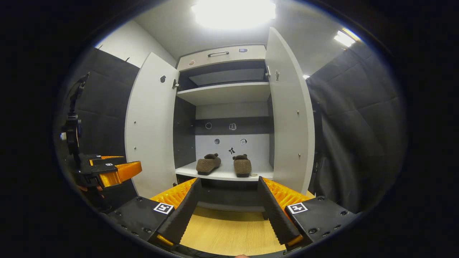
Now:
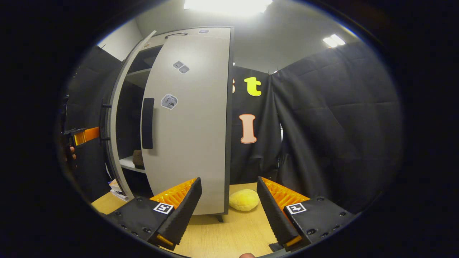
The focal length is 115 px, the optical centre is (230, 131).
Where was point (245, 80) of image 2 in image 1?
hidden
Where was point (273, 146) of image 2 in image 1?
hidden
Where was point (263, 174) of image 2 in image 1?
hidden
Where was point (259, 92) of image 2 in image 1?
hidden
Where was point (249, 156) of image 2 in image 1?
hidden
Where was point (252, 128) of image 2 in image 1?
hidden
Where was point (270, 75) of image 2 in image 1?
hidden
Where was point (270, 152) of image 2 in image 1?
hidden
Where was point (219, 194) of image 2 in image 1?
hidden
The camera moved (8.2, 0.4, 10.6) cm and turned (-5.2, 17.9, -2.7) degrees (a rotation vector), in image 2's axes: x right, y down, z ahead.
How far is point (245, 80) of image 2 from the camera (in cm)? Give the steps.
Same point in image 1: hidden, so can't triangulate
Depth ≈ 113.1 cm
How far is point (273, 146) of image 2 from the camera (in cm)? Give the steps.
Same point in image 1: hidden, so can't triangulate
Depth ≈ 107.4 cm
